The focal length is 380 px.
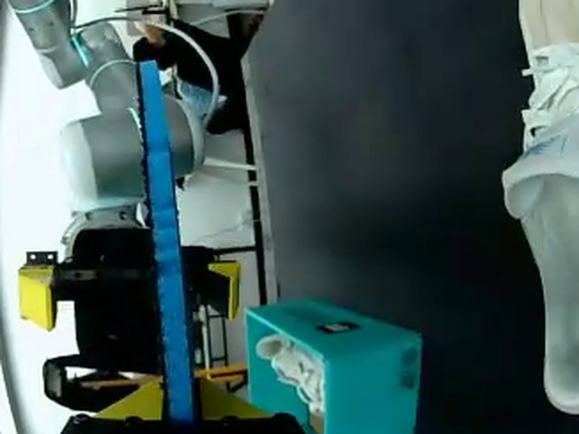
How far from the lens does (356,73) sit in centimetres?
52.8

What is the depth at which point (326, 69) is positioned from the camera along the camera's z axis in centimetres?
61.1

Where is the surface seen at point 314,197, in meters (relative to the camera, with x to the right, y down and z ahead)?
(0.048, -0.037, 0.720)

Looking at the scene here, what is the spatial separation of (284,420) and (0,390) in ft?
11.051

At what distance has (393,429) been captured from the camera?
0.415m

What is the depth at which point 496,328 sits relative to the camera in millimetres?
326

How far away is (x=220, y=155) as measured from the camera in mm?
3171

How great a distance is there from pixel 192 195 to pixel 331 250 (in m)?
2.619

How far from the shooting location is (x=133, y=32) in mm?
2954

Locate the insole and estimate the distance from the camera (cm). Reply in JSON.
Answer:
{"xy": [165, 243], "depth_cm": 8.4}

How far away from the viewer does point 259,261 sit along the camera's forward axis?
10.877 ft

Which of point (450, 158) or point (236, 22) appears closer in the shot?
point (450, 158)

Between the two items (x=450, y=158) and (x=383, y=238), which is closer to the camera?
(x=450, y=158)

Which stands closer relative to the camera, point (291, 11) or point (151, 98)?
point (151, 98)

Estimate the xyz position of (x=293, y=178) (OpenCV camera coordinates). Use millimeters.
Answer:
(9, -83, 805)

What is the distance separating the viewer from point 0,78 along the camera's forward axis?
2.558 metres

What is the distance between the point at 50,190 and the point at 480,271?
323.0 centimetres

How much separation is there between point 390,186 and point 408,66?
15.9 centimetres
